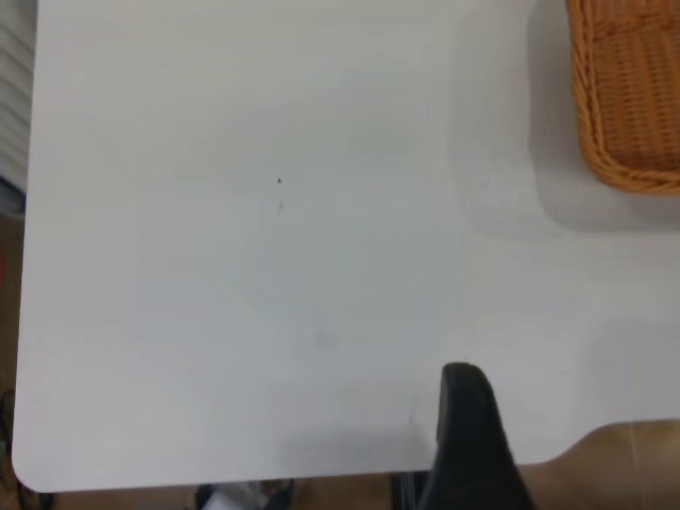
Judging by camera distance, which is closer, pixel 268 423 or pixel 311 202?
pixel 268 423

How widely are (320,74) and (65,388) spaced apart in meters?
0.321

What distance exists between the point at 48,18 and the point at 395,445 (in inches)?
18.40

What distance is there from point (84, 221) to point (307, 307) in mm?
197

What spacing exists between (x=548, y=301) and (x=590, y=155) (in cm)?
12.2

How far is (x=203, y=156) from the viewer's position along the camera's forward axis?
0.535 meters

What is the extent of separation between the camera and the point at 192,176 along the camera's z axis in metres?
0.532

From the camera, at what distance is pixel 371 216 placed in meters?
0.513

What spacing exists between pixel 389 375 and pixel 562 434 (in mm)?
128

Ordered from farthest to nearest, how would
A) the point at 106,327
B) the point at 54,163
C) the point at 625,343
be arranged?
the point at 54,163, the point at 106,327, the point at 625,343

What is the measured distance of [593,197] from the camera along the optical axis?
50.2cm

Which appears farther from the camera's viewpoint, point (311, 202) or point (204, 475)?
point (311, 202)

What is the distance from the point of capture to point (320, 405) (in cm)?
48.4

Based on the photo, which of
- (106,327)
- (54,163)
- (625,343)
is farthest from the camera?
(54,163)

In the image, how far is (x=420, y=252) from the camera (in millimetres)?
503

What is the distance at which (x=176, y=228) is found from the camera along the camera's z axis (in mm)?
523

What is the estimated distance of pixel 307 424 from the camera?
48.1 cm

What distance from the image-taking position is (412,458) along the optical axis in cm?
47.0

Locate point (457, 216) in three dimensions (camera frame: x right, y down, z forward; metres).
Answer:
(0.086, -0.036, 0.508)

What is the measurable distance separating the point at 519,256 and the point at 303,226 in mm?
168

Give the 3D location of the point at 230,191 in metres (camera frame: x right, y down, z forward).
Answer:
(-0.095, -0.058, 0.527)

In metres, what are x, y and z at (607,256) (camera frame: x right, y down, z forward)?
(0.195, -0.005, 0.491)
